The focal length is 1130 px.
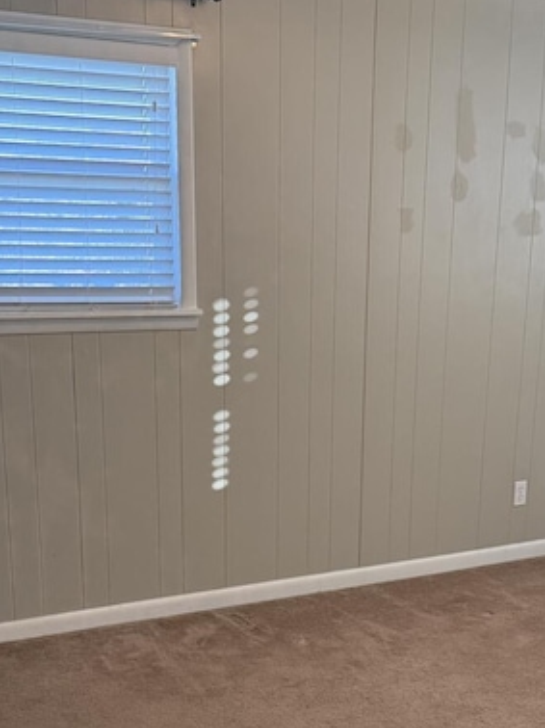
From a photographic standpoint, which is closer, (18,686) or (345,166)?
(18,686)

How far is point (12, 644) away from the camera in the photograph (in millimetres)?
4110

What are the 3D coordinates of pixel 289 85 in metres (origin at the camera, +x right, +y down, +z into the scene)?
(0.07, -1.03, 4.47)

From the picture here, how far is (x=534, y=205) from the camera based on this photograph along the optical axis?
5081 millimetres

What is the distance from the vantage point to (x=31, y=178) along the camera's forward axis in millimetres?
4048

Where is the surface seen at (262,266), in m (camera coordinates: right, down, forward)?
(-0.03, -0.36, 4.49)

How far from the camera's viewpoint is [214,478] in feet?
14.6

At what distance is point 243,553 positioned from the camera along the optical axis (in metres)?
4.56

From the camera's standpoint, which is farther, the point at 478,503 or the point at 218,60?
the point at 478,503

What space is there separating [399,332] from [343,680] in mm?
1627

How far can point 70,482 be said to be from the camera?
13.8 feet

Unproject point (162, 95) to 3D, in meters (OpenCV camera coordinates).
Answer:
(-0.38, -0.93, 4.24)

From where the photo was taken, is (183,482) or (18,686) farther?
(183,482)

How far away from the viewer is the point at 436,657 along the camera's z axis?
3.99 metres

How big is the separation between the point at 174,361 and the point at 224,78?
104 centimetres

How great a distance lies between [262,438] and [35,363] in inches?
37.7

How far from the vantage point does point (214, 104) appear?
433cm

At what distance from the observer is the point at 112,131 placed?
4169mm

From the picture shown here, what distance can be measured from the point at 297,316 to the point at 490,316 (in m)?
0.97

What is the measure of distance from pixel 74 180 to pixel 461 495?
7.15ft

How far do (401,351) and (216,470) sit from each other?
0.97m
